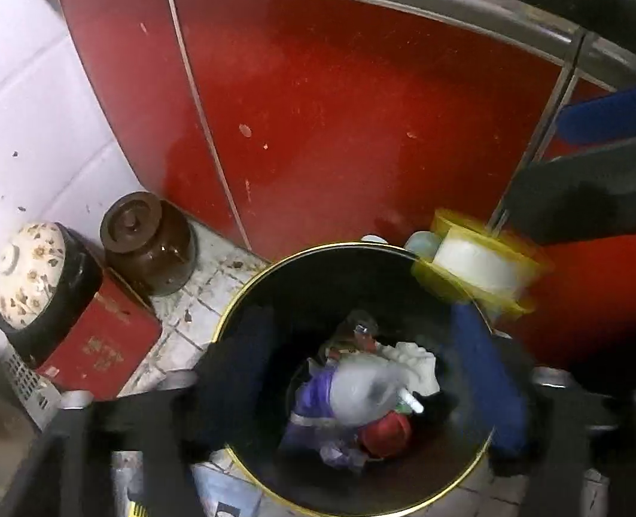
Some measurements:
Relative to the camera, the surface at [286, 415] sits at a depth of 436 millimeters.
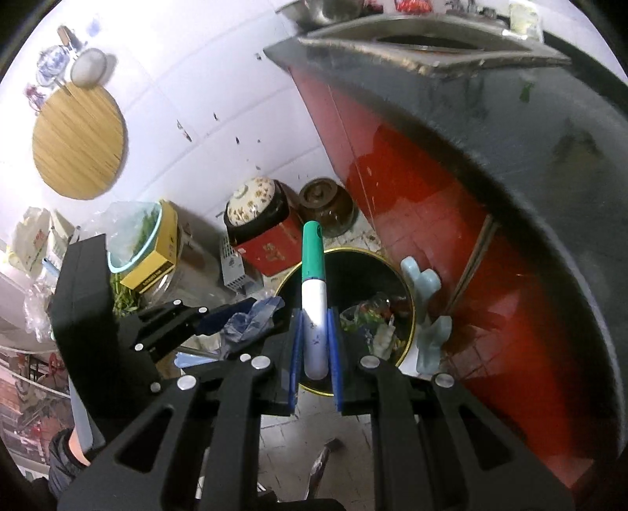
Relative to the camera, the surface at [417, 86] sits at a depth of 147 millimeters.
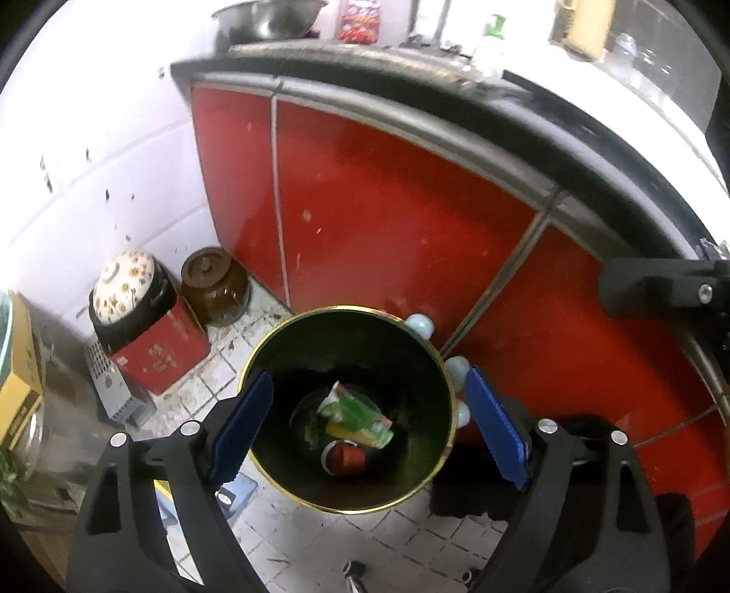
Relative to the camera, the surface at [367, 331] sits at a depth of 377 millimeters.
